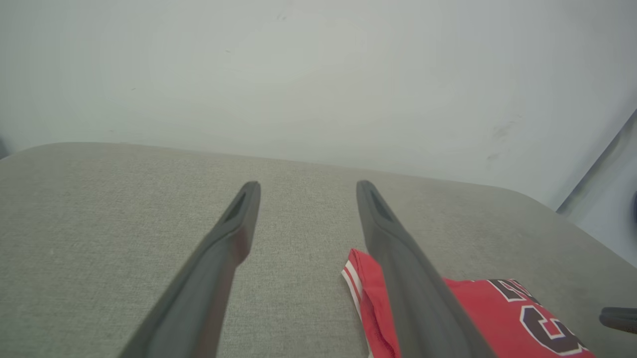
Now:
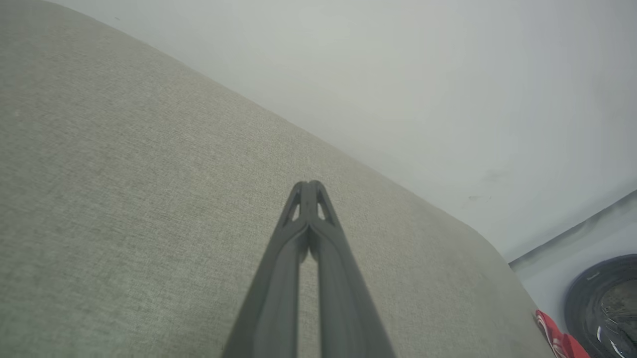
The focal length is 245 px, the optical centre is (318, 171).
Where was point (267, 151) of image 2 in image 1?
[266, 198]
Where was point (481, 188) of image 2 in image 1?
[496, 145]
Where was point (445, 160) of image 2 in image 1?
[446, 133]
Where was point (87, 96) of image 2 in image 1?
[102, 214]
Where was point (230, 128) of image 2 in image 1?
[228, 190]
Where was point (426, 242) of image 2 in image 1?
[448, 223]
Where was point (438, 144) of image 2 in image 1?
[433, 122]
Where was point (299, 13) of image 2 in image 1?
[256, 64]
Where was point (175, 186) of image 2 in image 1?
hidden
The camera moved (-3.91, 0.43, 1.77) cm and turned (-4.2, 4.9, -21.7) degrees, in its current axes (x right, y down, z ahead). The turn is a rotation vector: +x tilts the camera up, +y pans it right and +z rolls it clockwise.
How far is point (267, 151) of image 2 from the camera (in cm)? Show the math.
In image 1: (266, 198)
Lens distortion: small
Corrected for the turn = (266, 198) rotated by (4.2, -4.9, 21.7) degrees = (241, 155)
Disparity in x = 241 - 267 = -26 px
Pixels from centre = 241 - 318 = -77 px
Depth = (focal length * move right - pixels from centre * move ahead) / disparity = (245 * (-3.91) - (-77) * 1.77) / (-26) = (-957.95 - (-136.29)) / (-26) = -821.66 / (-26) = 31.6 cm
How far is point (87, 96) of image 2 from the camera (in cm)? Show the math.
In image 1: (102, 214)
Lens distortion: too large to triangulate
Depth by eye ~ 21.9 cm
